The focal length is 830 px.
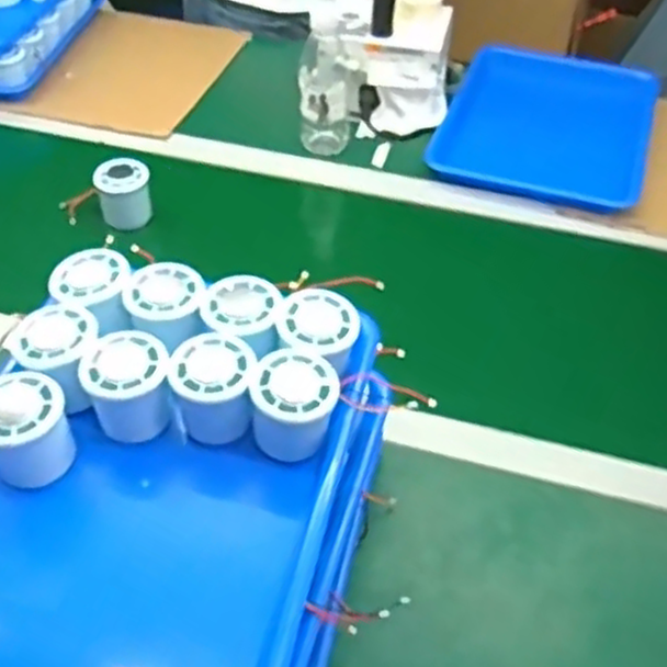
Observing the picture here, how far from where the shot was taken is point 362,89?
1.070 metres

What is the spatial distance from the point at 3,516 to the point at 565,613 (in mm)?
412

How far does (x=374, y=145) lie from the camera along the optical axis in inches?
41.83

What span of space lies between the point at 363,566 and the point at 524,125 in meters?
0.644

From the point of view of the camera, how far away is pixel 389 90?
42.23 inches

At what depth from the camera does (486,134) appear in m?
1.049

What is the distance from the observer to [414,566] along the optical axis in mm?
654

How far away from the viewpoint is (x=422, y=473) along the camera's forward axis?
0.712 m

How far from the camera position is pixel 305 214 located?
1.133 meters

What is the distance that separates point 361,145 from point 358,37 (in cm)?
13.4

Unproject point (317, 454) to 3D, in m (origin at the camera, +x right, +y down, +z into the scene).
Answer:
(-0.011, 0.083, 0.573)

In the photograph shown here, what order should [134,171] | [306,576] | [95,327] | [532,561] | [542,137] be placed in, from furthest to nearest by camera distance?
[542,137] > [134,171] > [532,561] > [95,327] > [306,576]

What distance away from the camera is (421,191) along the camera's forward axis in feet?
3.344

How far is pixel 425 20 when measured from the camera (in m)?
1.057

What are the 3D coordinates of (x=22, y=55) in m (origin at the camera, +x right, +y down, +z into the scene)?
(-0.419, -0.375, 1.116)

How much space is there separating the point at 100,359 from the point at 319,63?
63.5 centimetres

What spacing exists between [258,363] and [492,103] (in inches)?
27.31

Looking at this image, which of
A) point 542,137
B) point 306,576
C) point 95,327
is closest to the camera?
point 306,576

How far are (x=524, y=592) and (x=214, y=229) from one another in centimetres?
66.9

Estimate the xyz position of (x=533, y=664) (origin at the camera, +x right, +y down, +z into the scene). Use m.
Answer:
(0.146, 0.240, 0.607)

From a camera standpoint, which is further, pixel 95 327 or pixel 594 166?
pixel 594 166

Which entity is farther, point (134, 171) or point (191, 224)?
point (191, 224)

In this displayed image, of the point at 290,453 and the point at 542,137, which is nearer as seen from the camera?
the point at 290,453
